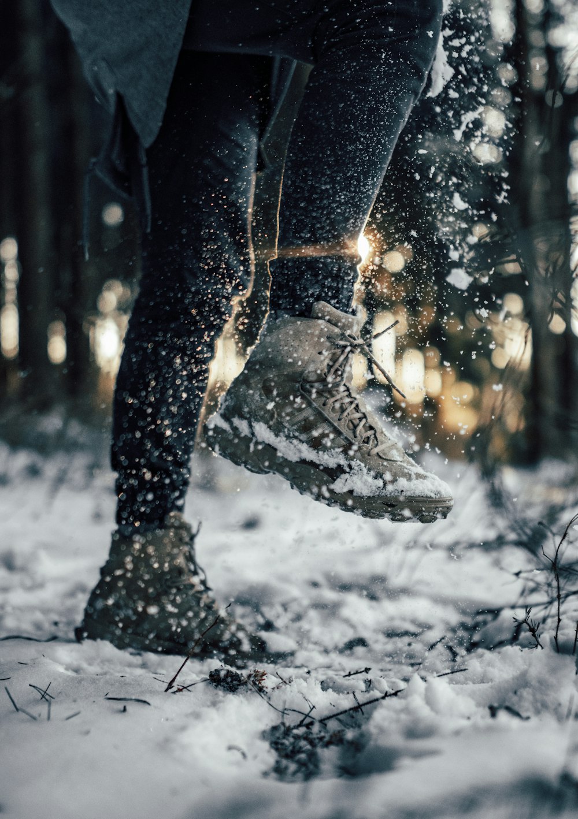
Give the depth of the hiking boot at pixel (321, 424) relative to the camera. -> The depth is 77.6cm.
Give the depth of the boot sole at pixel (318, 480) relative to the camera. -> The depth is 76.0cm.
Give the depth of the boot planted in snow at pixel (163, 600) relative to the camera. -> The depth is 80.3cm.
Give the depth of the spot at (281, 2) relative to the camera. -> The depth is 75.8cm.
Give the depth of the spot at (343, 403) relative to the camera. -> The depth is 79.7cm.
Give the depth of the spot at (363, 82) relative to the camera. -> The depth is 73.1cm.
